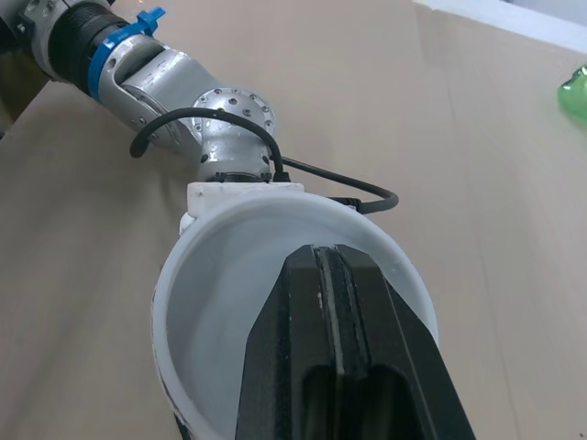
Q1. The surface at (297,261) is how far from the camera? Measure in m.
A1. 0.076m

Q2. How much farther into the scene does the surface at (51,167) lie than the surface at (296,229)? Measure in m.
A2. 0.136m

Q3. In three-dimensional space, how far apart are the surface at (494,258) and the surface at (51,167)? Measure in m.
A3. 0.336m

